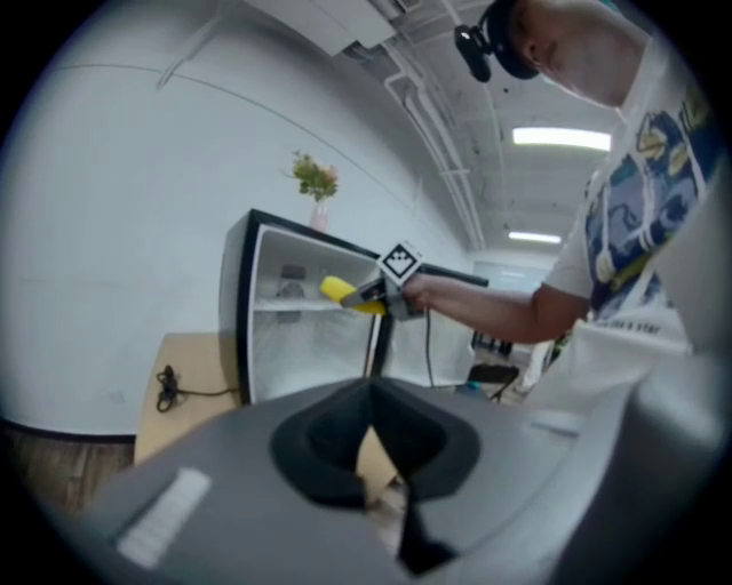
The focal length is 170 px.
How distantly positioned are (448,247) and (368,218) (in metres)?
2.841

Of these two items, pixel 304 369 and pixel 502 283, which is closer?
pixel 304 369

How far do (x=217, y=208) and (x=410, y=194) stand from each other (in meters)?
2.147

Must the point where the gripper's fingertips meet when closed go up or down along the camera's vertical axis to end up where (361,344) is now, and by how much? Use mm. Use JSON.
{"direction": "down", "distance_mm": 128}

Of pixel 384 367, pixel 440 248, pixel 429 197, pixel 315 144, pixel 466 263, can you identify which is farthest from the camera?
pixel 466 263

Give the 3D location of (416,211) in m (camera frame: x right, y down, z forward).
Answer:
(0.706, -1.156, 2.294)

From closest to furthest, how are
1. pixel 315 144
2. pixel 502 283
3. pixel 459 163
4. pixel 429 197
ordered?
pixel 315 144 < pixel 459 163 < pixel 429 197 < pixel 502 283

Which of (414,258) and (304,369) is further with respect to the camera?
(304,369)

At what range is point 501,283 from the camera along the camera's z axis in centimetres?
443.7

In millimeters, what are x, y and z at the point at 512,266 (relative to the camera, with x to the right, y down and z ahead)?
(4302, -757, 4199)

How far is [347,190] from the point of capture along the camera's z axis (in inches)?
51.85

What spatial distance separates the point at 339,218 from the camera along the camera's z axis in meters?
1.306

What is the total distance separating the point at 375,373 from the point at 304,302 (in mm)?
330

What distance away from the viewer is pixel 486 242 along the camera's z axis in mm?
4768

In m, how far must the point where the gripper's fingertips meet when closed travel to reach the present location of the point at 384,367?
0.484

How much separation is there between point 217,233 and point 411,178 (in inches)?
90.88

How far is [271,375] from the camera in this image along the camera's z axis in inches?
18.69

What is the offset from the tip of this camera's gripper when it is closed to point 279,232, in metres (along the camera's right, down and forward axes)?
(-0.173, -0.166, 0.184)

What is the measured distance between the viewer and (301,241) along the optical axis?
355 mm

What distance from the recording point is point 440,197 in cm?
294.5

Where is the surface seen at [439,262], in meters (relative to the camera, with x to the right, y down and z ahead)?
(1.442, -0.603, 3.275)

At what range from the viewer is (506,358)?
126.20 inches

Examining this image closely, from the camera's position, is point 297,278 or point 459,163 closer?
point 297,278

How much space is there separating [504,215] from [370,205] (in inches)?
168.73

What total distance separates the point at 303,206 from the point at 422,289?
108.0 cm

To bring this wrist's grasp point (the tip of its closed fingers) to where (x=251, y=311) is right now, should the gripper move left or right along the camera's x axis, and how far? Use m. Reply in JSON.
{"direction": "left", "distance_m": 0.218}

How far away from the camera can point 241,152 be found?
684 millimetres
